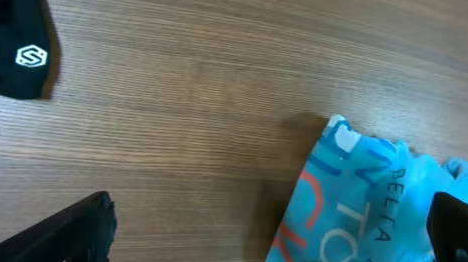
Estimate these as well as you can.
What distance is the blue cloth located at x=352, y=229 from the robot's fingertips? 25.3 cm in a straight line.
How far forward along the tool axis does the small white logo sit relative to the gripper's fingertips? It's 15.6 cm.
Need to know: does aligning with the small white logo require a leftward move of the jaws? yep
